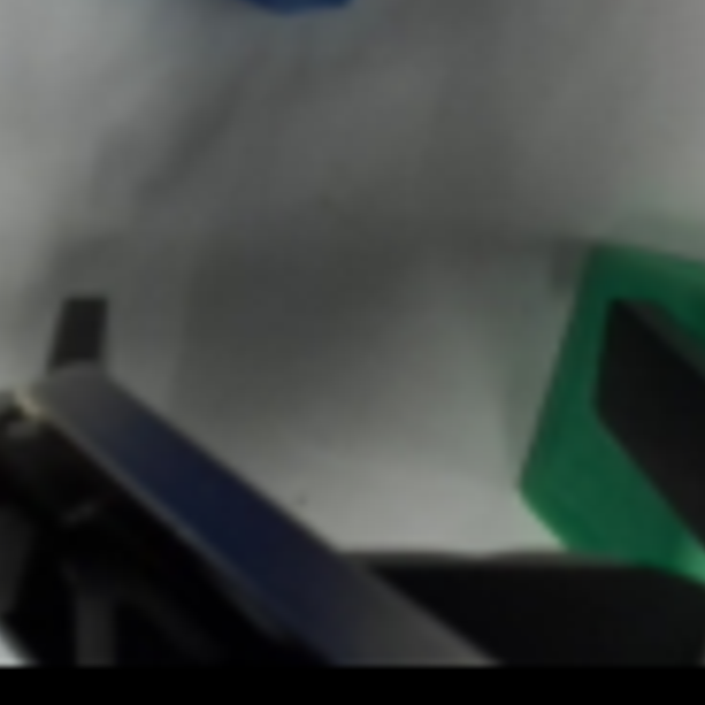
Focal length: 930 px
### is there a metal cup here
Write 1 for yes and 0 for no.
0

### Can the camera see the green block right now? Write 1 for yes and 0 for no.
1

### From the camera's point of view, is pixel <632, 226> more than 500mm away? Write 1 for yes and 0 for no.
0

